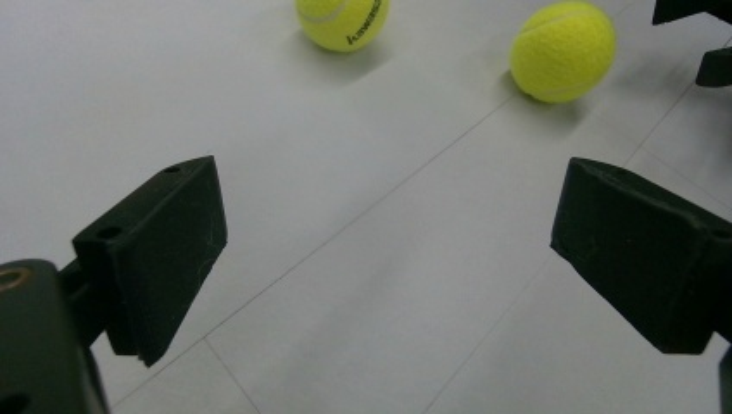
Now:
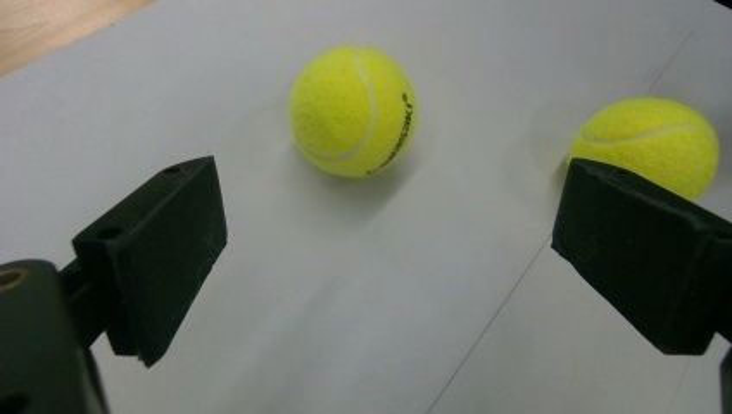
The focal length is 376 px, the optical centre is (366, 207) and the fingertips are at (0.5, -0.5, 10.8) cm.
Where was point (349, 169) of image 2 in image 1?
[334, 31]
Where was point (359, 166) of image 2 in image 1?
[341, 28]
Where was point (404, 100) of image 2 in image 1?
out of view
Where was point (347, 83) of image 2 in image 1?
out of view
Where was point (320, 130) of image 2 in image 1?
[309, 1]
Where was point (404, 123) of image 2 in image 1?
[375, 0]
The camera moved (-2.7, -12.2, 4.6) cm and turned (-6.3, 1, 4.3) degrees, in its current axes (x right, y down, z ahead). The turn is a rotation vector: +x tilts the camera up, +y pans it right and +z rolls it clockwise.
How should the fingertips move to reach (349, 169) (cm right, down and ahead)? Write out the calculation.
In image 1: (334, 31)
Lens distortion: small
With the camera's turn undone = (334, 31) rotated by (6.3, -1, -4.3) degrees = (310, -19)
Shift in y = -19 - 169 = -188 px
Pixels from centre = -19 - 207 = -226 px
Depth = (focal length × move down - pixels from centre × move ahead) / shift = (376 × (-12.2) - (-226) × 4.6) / (-188) = (-4587.2 - (-1039.6)) / (-188) = -3547.6 / (-188) = 18.9 cm
Right of the camera = (x - centre x) × depth / focal length = (349 - 366) × 18.9 / 376 = -0.9 cm
Down from the camera = (y - centre y) × depth / focal length = (169 - 207) × 18.9 / 376 = -1.9 cm
Offset = (right, down, depth) - fingertips = (-0.9, -1.9, 18.9) - (0.5, -0.5, 10.8) = (-1.4, -1.4, 8.1) cm
Between the fingers? no
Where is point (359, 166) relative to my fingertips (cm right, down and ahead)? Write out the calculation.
In image 1: (341, 28)
Lens distortion: small
With the camera's turn undone = (341, 28) rotated by (6.3, -1, -4.3) degrees = (317, -23)
Shift in y = -23 - 166 = -189 px
Pixels from centre = -23 - 207 = -230 px
Depth = (focal length × move down - pixels from centre × move ahead) / shift = (376 × (-12.2) - (-230) × 4.6) / (-189) = (-4587.2 - (-1058)) / (-189) = -3529.2 / (-189) = 18.7 cm
Right of the camera = (x - centre x) × depth / focal length = (359 - 366) × 18.7 / 376 = -0.3 cm
Down from the camera = (y - centre y) × depth / focal length = (166 - 207) × 18.7 / 376 = -2.0 cm
Offset = (right, down, depth) - fingertips = (-0.3, -2.0, 18.7) - (0.5, -0.5, 10.8) = (-0.8, -1.5, 7.9) cm
Between the fingers? no
